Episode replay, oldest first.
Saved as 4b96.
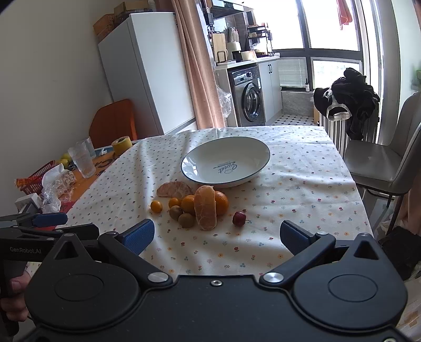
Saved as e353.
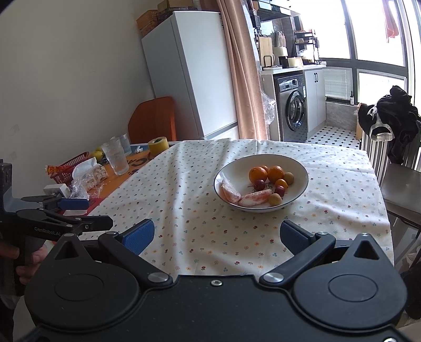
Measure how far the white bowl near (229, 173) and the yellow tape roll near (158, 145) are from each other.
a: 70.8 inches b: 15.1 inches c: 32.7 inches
b: 15.1 inches
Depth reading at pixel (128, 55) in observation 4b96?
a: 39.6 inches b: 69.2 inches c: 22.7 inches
a: 39.6 inches
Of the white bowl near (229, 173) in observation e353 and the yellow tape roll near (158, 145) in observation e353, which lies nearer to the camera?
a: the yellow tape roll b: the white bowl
b: the white bowl
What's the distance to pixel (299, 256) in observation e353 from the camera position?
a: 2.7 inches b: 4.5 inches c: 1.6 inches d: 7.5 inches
a: 2.7 inches
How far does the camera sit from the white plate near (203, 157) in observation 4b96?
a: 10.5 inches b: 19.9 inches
b: 19.9 inches
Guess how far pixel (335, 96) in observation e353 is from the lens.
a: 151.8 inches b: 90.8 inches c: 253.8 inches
b: 90.8 inches
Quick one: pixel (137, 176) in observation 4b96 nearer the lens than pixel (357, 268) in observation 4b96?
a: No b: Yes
a: No
